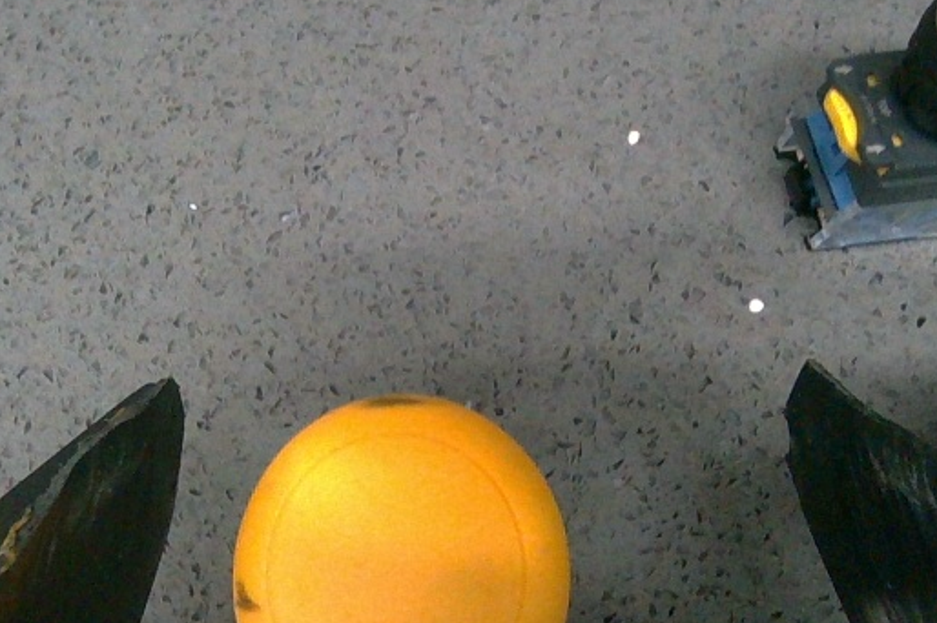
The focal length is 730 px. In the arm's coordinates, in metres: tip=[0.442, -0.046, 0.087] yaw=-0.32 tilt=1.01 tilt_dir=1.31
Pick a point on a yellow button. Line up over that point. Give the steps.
Yellow button: at (403, 534)
Spot straight below the gripper: (469, 396)
Gap right in the picture ≈ -0.008 m
Gap up in the picture ≈ -0.021 m
Picture right, in the arm's axes = (cos(yaw), sin(yaw)) = (cos(-0.32), sin(-0.32)) = (0.949, -0.315)
Picture up, in the arm's axes = (-sin(yaw), cos(yaw)) = (0.315, 0.949)
Move = gap right * picture right + gap up * picture up = -0.008 * (0.949, -0.315) + (-0.021) * (0.315, 0.949) = (-0.014, -0.017) m
Goal = tip + move = (0.442, -0.046) + (-0.014, -0.017) = (0.428, -0.063) m
Distance to move = sqrt((-0.014)^2 + (-0.017)^2) = 0.022 m
Lined up before the move (within 0.02 m)? 0.022 >= 0.02, so no
